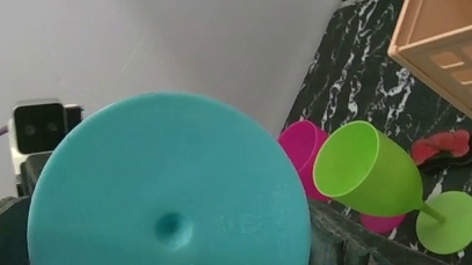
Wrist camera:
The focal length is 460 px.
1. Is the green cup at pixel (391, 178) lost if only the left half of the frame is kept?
yes
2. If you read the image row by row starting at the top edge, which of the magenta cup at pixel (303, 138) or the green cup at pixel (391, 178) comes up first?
the magenta cup
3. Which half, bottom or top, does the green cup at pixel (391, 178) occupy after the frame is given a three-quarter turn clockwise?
top
